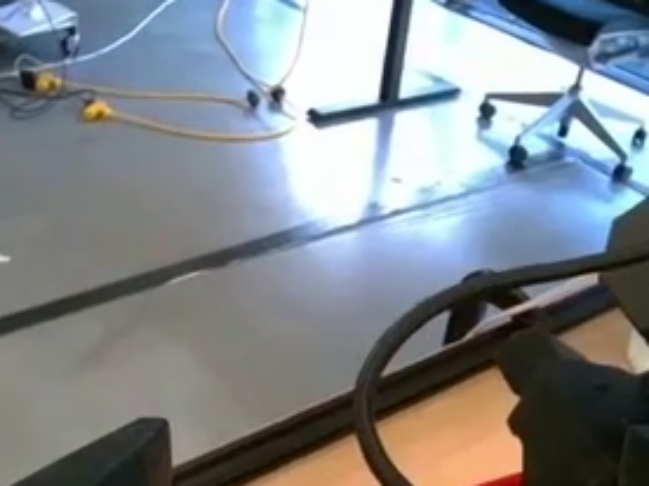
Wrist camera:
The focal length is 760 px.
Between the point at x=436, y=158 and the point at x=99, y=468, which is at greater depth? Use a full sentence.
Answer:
Of the point at x=436, y=158 and the point at x=99, y=468, the camera is farther from the point at x=436, y=158.
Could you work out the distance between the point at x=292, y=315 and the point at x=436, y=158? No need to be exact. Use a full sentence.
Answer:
The point at x=436, y=158 lies at a distance from the point at x=292, y=315 of about 113 centimeters.
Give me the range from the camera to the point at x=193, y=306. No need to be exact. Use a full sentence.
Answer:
The point at x=193, y=306 lies at roughly 196 centimeters from the camera.
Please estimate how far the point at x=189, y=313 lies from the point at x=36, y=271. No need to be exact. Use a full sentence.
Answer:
The direct distance between the point at x=189, y=313 and the point at x=36, y=271 works out to 44 centimeters.
